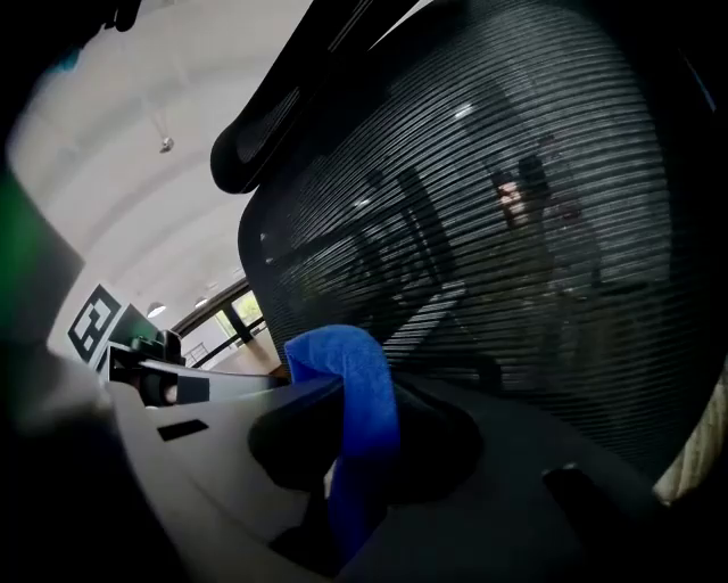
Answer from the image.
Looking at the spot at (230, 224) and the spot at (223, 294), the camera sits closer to the spot at (223, 294).
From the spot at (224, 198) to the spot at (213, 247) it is 1.86 meters.
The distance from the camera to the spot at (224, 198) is 3.06 meters.
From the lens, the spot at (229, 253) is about 4.75 meters away.
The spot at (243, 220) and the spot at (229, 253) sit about 6.42 meters from each other.
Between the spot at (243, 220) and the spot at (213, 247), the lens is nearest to the spot at (243, 220).
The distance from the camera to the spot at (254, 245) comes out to 0.23 meters.
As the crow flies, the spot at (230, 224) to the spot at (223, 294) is 4.76 meters.
